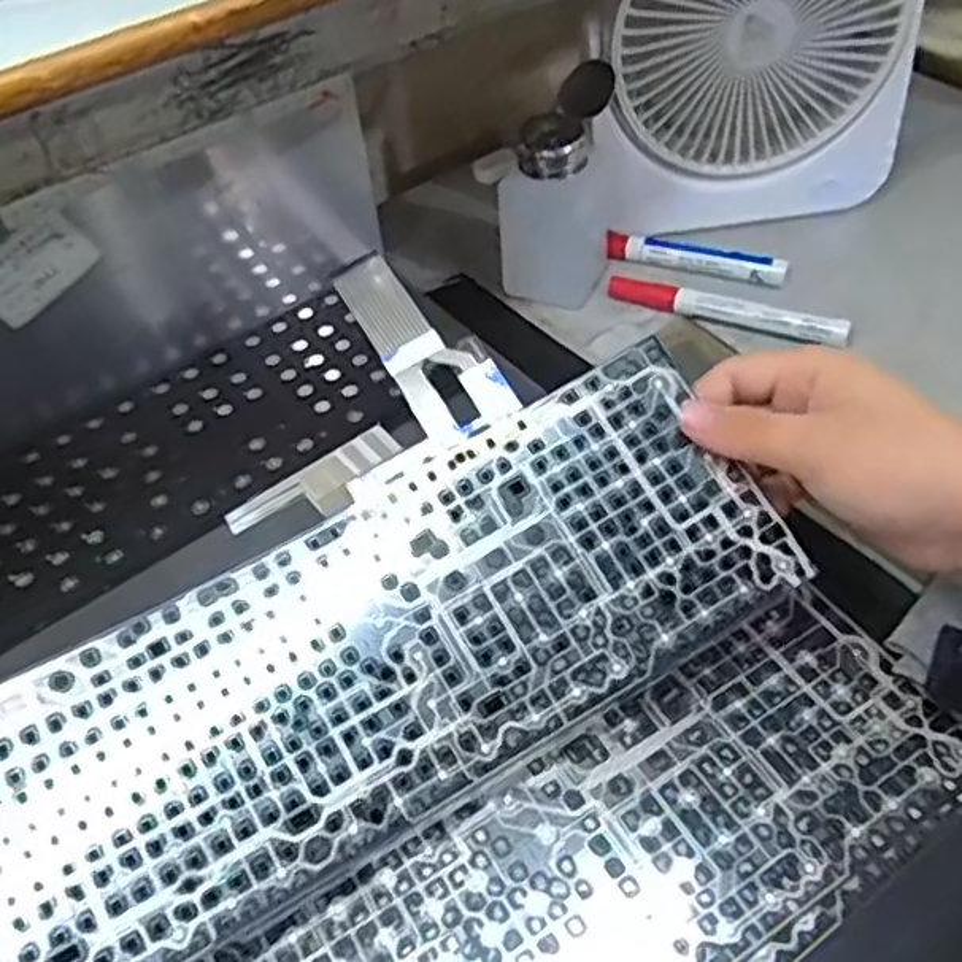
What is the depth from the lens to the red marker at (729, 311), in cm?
53.1
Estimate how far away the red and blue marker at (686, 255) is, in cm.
56.3
